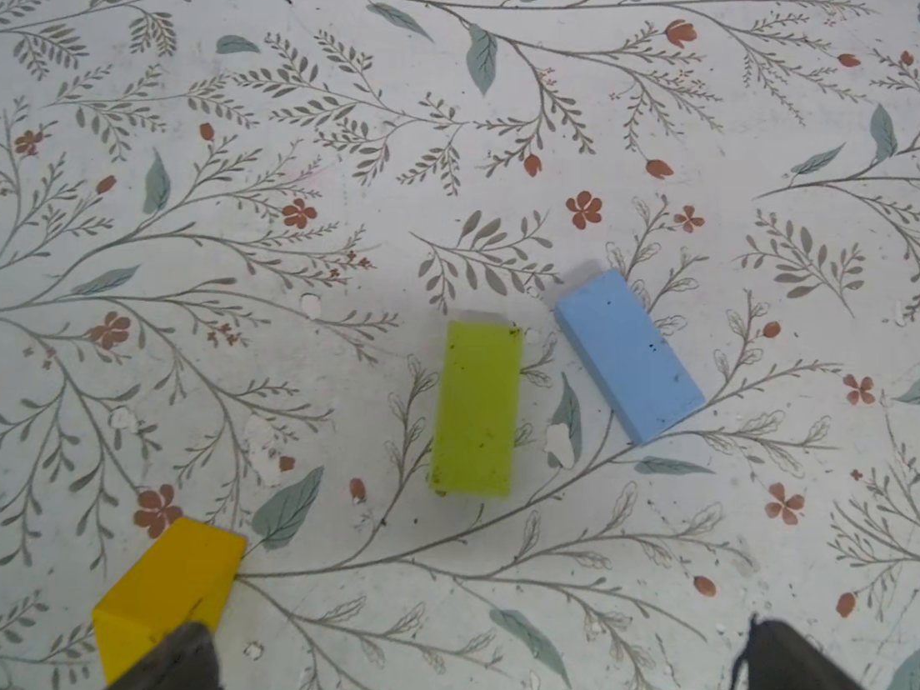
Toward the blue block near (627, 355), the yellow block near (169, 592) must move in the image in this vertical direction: up.
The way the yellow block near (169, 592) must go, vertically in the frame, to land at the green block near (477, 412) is up.
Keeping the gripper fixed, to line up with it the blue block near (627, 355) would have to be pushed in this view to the left.
